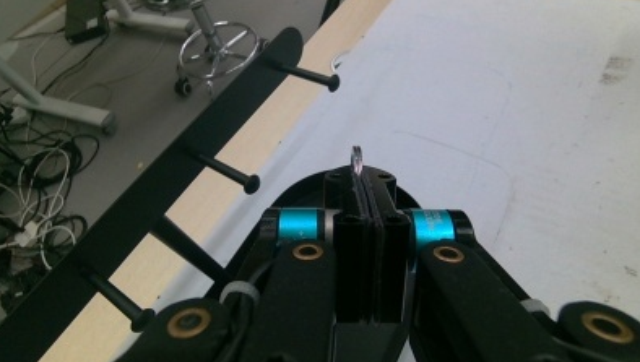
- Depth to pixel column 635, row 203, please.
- About 31.2 cm.
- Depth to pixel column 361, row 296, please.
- About 8.5 cm.
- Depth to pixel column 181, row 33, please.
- About 164.0 cm.
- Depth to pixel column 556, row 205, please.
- About 32.2 cm.
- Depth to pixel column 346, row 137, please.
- About 39.7 cm.
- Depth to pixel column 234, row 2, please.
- About 174.8 cm.
